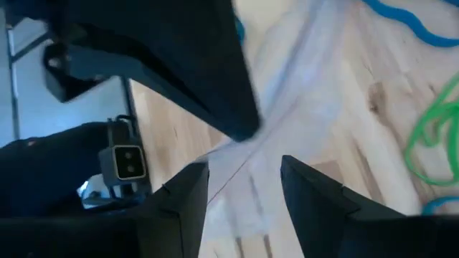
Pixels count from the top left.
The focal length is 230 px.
### Is the blue strip seen at column 399, row 14 positioned to the left or right of the gripper in this frame?
A. right B. left
A. right

### If the end effector travels 7 centimetres straight along where it's pointed, does it stop short of the blue strip seen at column 399, row 14?
A. Yes B. No
A. Yes

